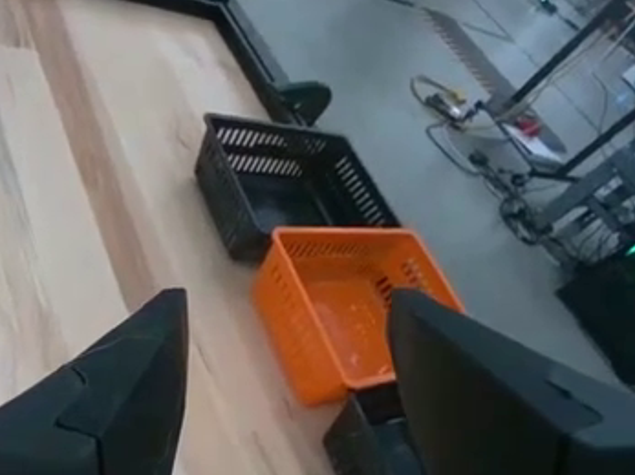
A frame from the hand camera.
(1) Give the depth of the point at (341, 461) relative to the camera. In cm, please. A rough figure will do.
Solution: 36 cm or so.
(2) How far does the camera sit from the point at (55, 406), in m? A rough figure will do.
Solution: Looks like 0.06 m.
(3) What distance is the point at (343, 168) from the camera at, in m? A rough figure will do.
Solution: Its depth is about 0.53 m.
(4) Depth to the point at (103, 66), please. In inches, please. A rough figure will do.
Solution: Close to 19 in.
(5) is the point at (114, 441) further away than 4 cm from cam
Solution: Yes.
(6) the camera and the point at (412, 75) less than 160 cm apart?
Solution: No.
